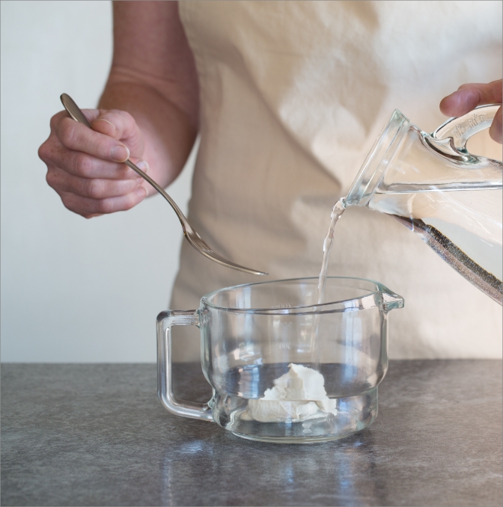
> Would you say the glass measuring jug at <281, 351> or the spoon handle at <128, 162> is farther from the camera? Reply in plain English.
The spoon handle sits farther back.
> Could you estimate how far the glass pitcher at <441, 193> is from the camera? Reply in plain English.
It's roughly 66.5 cm from the lens.
> How much distance separates the camera from the metal spoon at <159, 189>? Reply in plain English.
Roughly 82.1 cm.
> In terms of distance from the camera, by what margin does the surface at <339, 100> exceed the surface at <287, 289>? Reply in plain English.
Looks like 21.1 cm.
> Check whether the distance from the camera to the jug rim at <322, 307> exceeds 30 cm.
Yes
